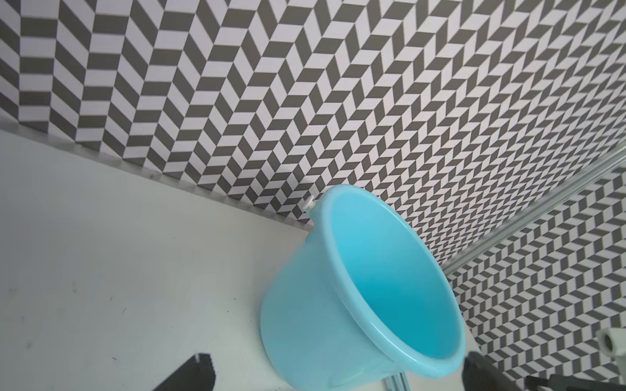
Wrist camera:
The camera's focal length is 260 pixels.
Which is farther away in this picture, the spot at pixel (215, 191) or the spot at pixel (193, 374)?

the spot at pixel (215, 191)

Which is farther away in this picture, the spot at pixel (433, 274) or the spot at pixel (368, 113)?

the spot at pixel (368, 113)

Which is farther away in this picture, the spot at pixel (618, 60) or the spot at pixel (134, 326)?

the spot at pixel (618, 60)

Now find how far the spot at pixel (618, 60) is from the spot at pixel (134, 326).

31.7 in

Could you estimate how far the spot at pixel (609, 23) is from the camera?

15.3 in

